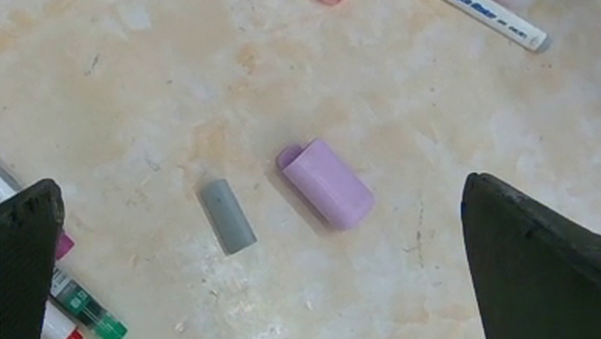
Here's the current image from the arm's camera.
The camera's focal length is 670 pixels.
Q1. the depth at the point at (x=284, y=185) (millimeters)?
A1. The estimated depth of the point at (x=284, y=185) from the camera is 309 millimeters.

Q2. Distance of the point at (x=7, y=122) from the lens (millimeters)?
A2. The point at (x=7, y=122) lies at roughly 265 millimeters from the camera.

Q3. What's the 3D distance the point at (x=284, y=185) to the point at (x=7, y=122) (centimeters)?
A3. Measured in 3D, the distance from the point at (x=284, y=185) to the point at (x=7, y=122) is 12.2 centimeters.

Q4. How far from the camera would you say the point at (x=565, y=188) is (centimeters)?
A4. The z-distance from the camera to the point at (x=565, y=188) is 38.0 centimeters.

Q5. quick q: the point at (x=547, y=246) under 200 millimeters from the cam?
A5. Yep

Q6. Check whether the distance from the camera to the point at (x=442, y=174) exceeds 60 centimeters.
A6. Nope

